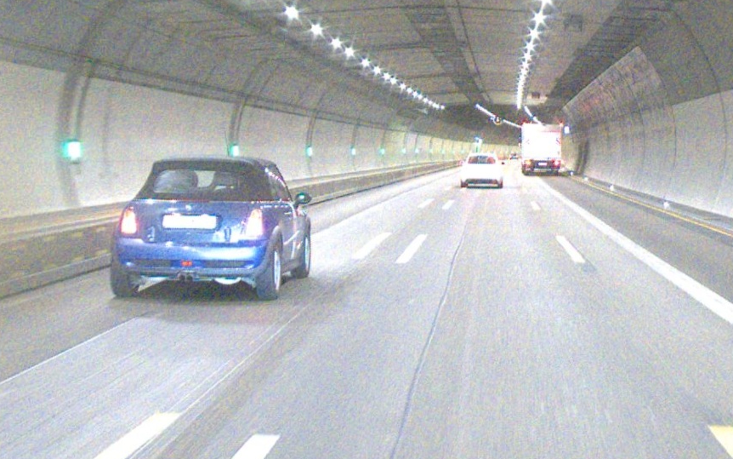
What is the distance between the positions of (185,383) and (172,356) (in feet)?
3.69

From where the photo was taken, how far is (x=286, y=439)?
7.50 meters

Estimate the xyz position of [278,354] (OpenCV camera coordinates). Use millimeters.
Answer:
(-664, 906, 10763)

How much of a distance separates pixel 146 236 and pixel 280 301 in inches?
64.0

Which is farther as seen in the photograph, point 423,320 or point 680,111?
point 680,111

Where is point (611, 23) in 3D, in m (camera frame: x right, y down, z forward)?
(7.09, -5.68, 39.14)

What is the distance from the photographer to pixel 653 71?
45.2 meters

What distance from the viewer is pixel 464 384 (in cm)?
918

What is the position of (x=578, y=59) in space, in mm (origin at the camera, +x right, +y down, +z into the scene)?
(8575, -6566, 54999)

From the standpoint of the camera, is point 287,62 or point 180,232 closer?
point 180,232

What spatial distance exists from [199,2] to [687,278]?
1838 centimetres

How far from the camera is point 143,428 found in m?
7.75

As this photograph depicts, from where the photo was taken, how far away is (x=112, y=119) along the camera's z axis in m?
36.2

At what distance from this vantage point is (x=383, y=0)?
36.0 metres

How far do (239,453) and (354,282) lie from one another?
29.9 feet

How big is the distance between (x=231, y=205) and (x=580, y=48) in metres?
37.9

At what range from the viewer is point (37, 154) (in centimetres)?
3064

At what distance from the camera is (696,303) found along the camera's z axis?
14.0 m

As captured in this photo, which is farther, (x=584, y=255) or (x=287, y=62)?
(x=287, y=62)

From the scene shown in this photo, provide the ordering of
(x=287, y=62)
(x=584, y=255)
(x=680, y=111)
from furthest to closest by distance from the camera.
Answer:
1. (x=287, y=62)
2. (x=680, y=111)
3. (x=584, y=255)

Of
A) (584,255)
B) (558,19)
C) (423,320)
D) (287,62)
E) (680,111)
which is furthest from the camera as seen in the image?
(287,62)

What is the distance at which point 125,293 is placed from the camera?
513 inches

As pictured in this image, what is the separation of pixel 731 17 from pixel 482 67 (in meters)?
36.0
